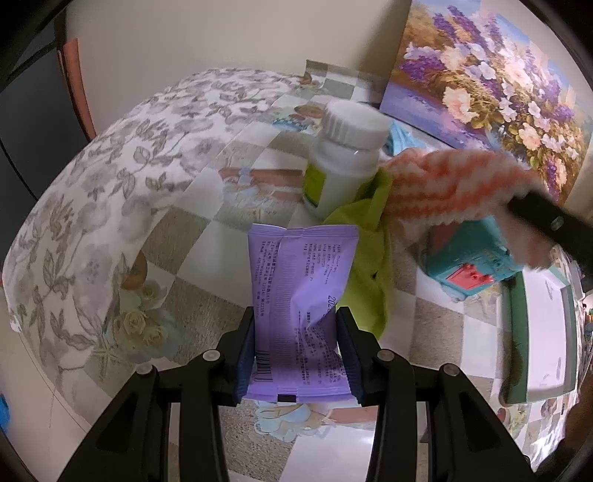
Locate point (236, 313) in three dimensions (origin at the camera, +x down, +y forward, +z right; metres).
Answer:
(0.044, 0.162, -0.044)

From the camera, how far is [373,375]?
70 mm

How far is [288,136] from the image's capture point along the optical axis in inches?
10.95

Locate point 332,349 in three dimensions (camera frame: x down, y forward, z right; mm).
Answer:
(45, 101, 18)

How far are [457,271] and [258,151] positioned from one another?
25.2 cm

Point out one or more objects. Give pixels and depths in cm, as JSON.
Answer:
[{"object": "purple sachet", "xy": [300, 293], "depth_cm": 10.5}]

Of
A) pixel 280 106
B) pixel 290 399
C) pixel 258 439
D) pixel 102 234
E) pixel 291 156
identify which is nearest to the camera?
pixel 290 399

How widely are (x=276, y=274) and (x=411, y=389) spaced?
7.8 centimetres

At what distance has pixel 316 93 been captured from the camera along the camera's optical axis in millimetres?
376

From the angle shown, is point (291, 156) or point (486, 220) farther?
point (291, 156)

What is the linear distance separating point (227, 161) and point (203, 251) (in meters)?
0.121

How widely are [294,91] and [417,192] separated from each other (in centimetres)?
36.3

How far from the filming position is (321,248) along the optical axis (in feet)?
0.381

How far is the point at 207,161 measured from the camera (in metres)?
0.239

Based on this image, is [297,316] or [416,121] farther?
[416,121]

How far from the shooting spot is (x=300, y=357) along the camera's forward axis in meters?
0.096

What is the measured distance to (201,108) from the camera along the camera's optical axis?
311 millimetres

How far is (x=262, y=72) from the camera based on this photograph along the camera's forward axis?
0.428m
